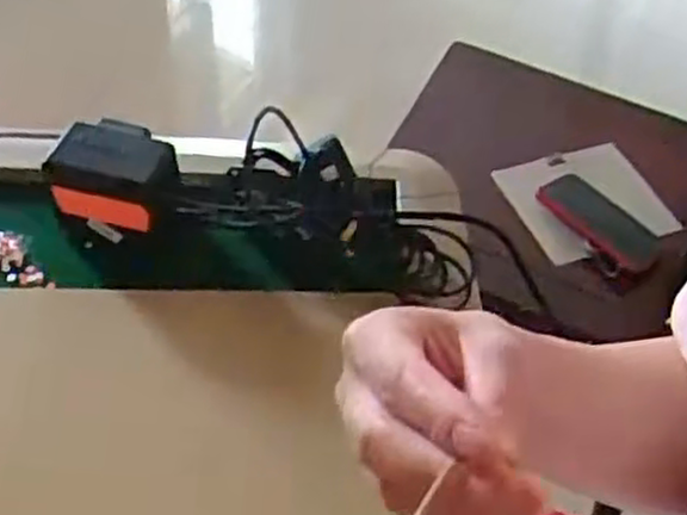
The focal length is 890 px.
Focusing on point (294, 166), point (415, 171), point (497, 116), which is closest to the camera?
point (294, 166)

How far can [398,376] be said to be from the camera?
267mm

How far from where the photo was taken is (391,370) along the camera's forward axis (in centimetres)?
27.3

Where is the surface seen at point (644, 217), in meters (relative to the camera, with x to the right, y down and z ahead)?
(0.376, -0.050, 1.114)

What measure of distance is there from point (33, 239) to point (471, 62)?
2.658 feet

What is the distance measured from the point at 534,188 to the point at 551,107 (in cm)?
20.5

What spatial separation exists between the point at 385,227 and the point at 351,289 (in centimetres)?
4.9

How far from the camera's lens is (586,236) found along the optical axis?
107.0cm

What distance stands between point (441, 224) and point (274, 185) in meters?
0.116

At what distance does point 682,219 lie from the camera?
1115 millimetres

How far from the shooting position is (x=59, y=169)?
0.573 meters

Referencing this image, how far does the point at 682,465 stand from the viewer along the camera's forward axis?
0.451 metres

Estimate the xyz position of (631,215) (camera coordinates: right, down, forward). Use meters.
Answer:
(0.360, -0.053, 1.115)

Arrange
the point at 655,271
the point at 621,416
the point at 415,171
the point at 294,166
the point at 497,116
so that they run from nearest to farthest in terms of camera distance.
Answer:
the point at 621,416 → the point at 294,166 → the point at 415,171 → the point at 655,271 → the point at 497,116

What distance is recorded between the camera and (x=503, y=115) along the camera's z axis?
49.36 inches

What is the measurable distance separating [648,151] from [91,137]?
3.103ft

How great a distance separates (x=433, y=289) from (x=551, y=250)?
1.618ft

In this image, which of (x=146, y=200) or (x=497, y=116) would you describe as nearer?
(x=146, y=200)

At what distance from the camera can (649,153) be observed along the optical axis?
1299mm

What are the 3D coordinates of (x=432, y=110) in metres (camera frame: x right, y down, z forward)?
(0.126, -0.209, 1.265)

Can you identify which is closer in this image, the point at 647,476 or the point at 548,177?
the point at 647,476

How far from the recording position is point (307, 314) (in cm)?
58.6

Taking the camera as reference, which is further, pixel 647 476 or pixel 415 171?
pixel 415 171
